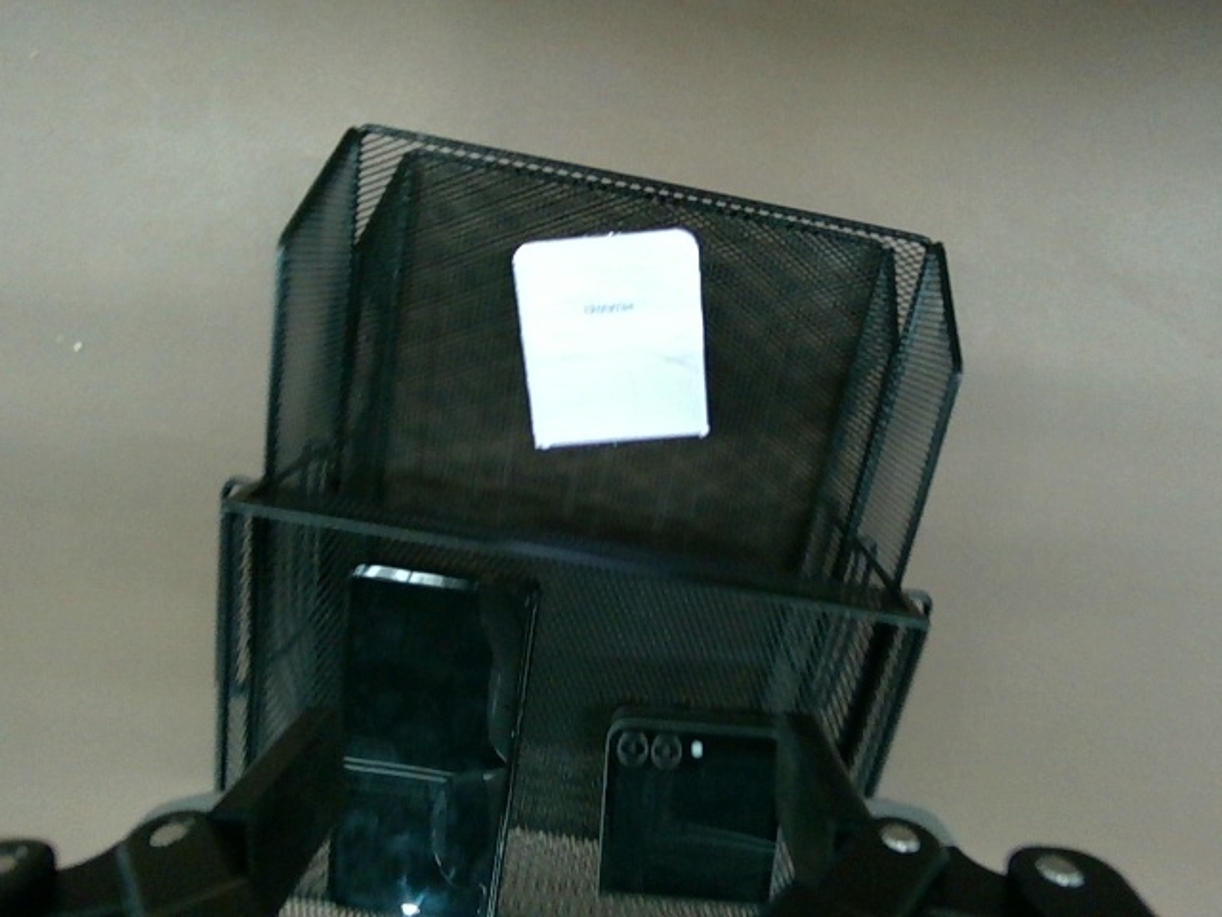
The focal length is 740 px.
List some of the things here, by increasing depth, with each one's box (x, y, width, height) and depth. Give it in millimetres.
black smartphone: [330, 564, 207, 353]; 289 mm
black smartphone: [600, 709, 179, 193]; 290 mm
white card: [514, 229, 194, 220]; 295 mm
black wire mesh basket: [265, 126, 695, 457]; 382 mm

